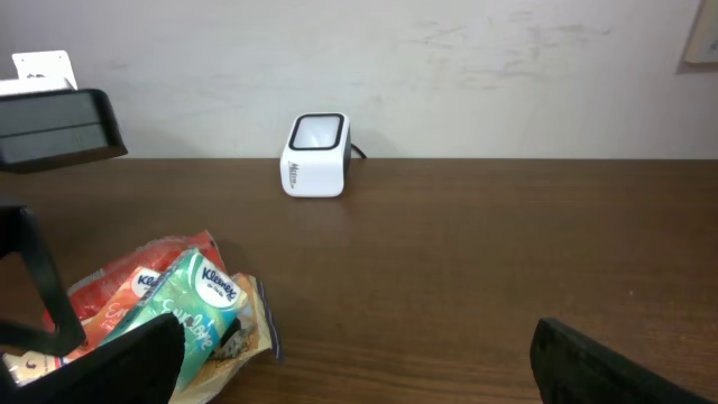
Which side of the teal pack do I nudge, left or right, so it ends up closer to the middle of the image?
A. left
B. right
A.
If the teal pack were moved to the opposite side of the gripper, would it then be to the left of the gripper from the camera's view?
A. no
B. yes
A.
